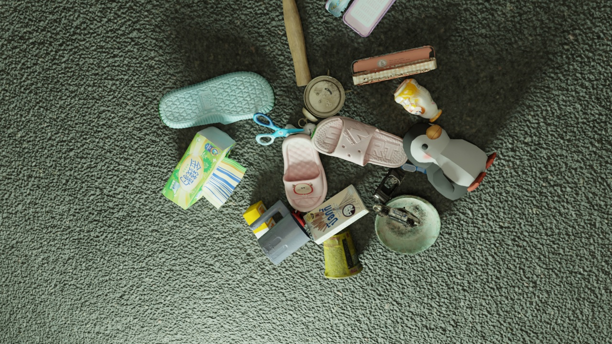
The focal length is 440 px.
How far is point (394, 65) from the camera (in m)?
0.940
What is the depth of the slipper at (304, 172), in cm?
105.6
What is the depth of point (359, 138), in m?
0.961
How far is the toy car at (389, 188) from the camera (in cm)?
104.2
